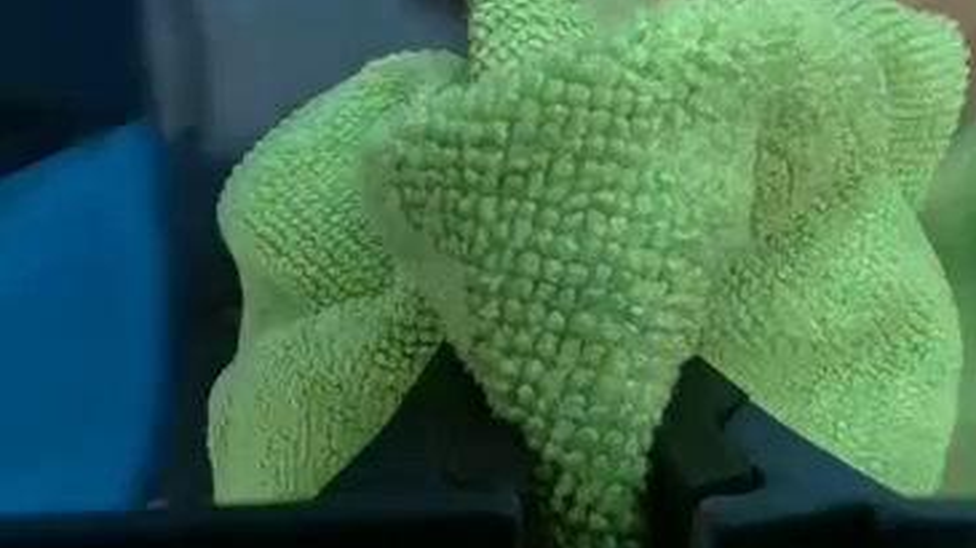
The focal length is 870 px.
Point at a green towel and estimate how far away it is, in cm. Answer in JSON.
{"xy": [608, 201], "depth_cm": 8.1}
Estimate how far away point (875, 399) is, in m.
0.105
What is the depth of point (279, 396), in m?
0.107
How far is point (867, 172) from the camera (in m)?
0.105
